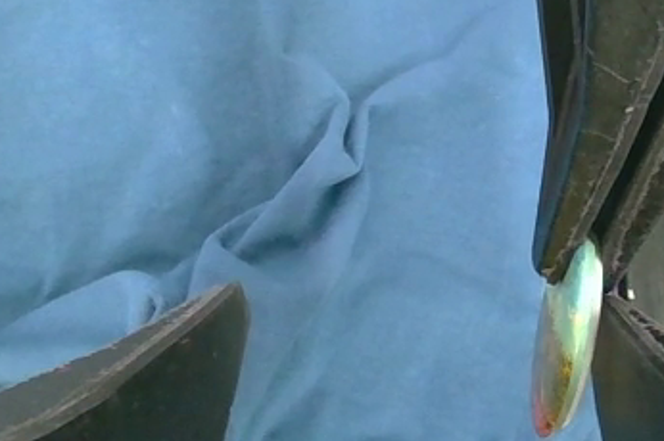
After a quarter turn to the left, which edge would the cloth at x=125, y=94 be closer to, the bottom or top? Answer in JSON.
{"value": "bottom"}

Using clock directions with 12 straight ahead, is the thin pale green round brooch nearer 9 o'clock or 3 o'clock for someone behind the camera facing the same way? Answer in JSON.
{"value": "3 o'clock"}

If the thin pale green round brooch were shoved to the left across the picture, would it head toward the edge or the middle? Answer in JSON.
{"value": "the middle"}

